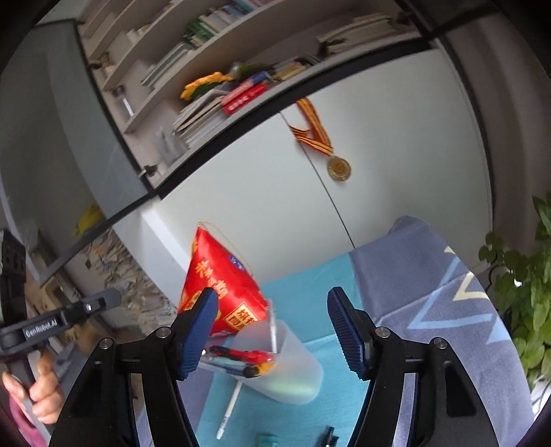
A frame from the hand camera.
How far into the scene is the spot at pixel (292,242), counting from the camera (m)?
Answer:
The camera is 0.640 m from the spot at pixel (292,242).
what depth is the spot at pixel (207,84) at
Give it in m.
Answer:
I'd estimate 0.541 m.
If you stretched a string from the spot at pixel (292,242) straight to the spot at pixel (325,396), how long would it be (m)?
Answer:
That's roughly 0.487 m.
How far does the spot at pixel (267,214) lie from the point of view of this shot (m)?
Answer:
Roughly 0.611 m from the viewpoint.
